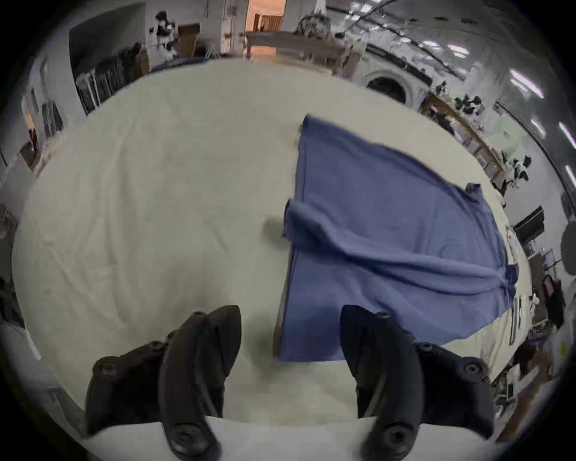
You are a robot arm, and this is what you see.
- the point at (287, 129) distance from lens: 8.9 in
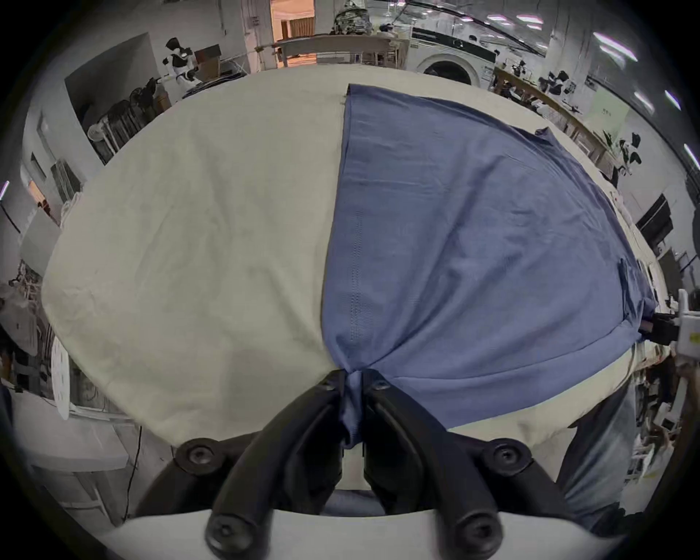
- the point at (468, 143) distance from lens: 7.6 in
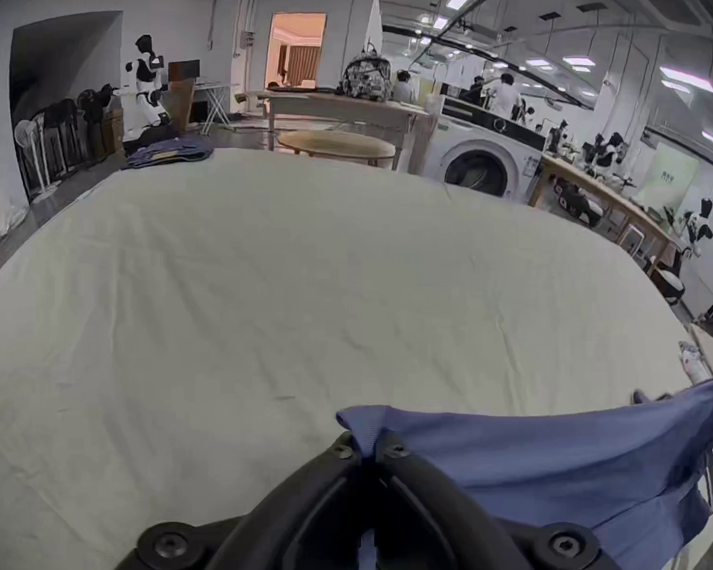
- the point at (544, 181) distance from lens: 51.2 in
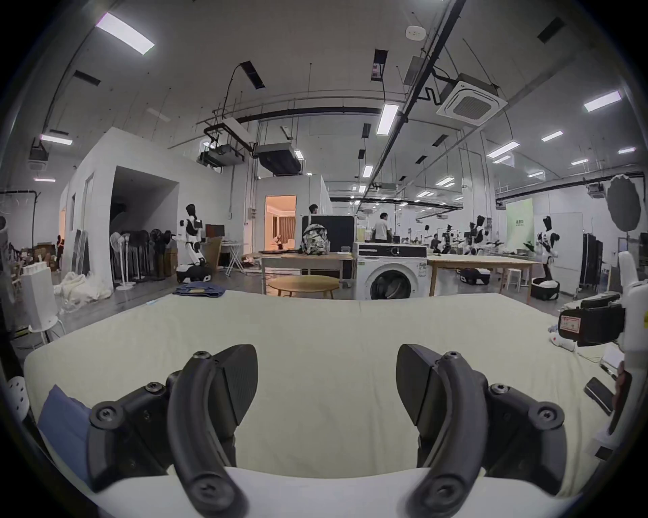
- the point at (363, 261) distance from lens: 58.1 in
